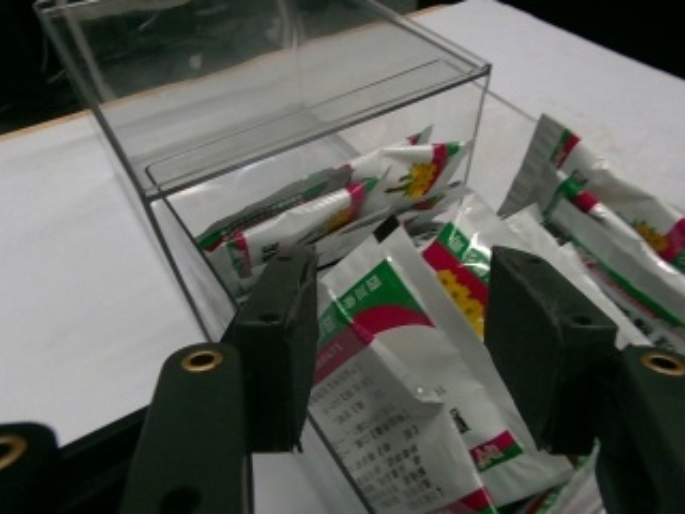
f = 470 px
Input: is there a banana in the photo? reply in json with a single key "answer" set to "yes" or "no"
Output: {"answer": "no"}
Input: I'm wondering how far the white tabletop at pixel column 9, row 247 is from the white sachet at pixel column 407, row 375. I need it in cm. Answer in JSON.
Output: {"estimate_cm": 28}
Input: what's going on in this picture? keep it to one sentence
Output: a black two-fingered gripper is reaching toward a bunch of white, green and red packets with yellow flowers on them, some in a clear plastic box and some spilling out beside it on a white surface.
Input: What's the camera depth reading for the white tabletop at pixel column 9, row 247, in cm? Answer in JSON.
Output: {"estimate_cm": 29}
